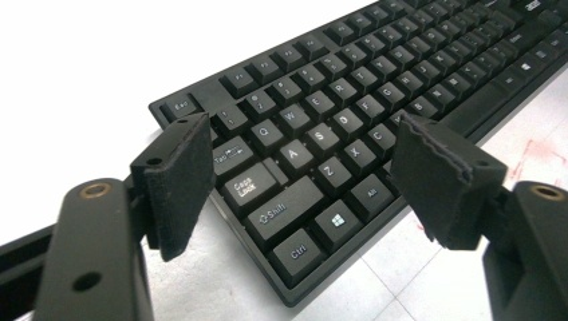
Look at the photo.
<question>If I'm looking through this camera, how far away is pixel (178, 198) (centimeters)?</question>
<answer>About 8.2 centimeters</answer>
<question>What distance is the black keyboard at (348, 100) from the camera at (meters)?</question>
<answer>About 0.173 meters</answer>
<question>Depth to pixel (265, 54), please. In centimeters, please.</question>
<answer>About 18.7 centimeters</answer>
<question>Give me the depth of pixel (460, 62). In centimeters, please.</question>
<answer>About 20.2 centimeters</answer>
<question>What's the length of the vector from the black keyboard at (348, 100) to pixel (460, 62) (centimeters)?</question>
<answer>About 9.6 centimeters</answer>
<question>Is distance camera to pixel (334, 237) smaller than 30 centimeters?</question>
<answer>Yep</answer>
